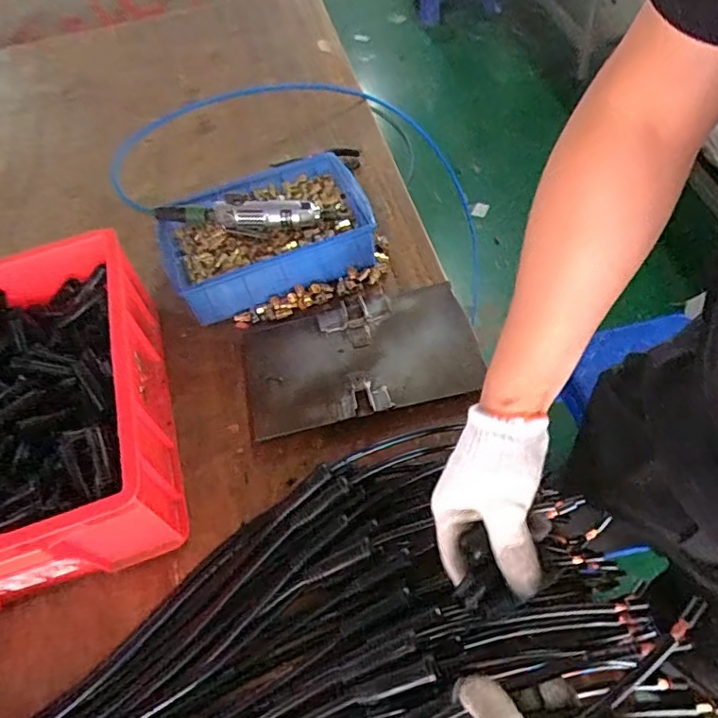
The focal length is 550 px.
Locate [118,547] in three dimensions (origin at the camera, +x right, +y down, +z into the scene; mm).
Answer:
(-250, 196, 569)

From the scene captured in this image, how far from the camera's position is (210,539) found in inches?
23.75

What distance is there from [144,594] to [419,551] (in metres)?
0.29

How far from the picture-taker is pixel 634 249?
0.40 m

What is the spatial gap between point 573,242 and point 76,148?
109.3cm

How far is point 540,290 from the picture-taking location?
1.335 ft

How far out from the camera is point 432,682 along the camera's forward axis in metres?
0.45

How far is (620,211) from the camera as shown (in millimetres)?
386

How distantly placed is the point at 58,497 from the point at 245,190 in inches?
20.38

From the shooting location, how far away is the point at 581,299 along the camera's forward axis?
409 millimetres

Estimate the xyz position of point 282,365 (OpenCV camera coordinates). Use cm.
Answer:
(-10.0, 0.8, 71.6)

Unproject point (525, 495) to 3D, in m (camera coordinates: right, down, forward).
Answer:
(0.123, 0.101, 0.403)

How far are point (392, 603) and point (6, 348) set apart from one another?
55.5 cm

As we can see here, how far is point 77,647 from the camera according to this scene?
1.763 feet

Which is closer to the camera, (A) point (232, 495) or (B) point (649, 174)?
(B) point (649, 174)

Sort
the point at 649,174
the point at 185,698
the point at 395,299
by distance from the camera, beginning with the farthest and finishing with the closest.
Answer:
the point at 395,299
the point at 185,698
the point at 649,174

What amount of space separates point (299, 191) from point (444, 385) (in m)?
0.40

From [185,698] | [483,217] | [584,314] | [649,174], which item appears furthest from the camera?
[483,217]

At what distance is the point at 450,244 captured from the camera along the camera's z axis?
1.85m

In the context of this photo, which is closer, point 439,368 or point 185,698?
point 185,698

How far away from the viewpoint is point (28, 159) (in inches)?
43.84

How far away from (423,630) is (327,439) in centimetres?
24.8

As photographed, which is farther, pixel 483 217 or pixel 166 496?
pixel 483 217
